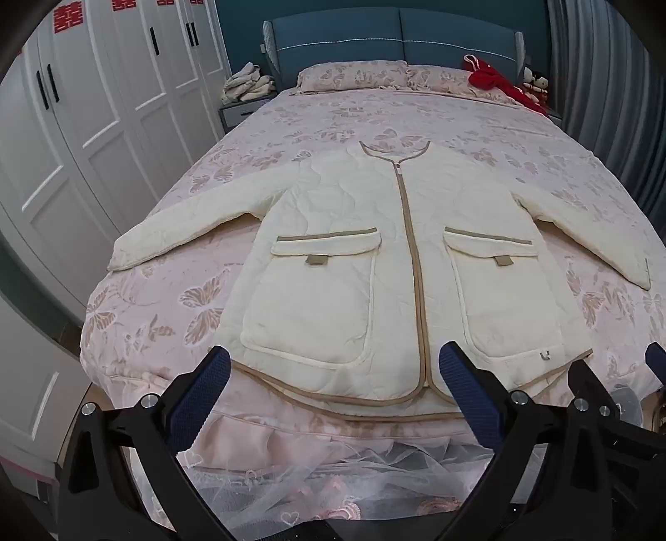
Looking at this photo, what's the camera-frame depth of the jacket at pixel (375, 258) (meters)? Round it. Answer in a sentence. The z-distance from the camera to the jacket at pixel (375, 258) is 0.35 m.
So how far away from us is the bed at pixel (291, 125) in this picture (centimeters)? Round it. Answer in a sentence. The camera is separated from the bed at pixel (291, 125) by 85 cm.
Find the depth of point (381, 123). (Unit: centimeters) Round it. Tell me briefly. Looking through the camera, point (381, 123) is about 77 cm away.
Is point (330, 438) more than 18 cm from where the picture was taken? Yes
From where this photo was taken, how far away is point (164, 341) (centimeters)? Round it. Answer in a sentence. Relative to the camera, point (164, 341) sits at a depth of 31 cm.
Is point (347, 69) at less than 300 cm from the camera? Yes
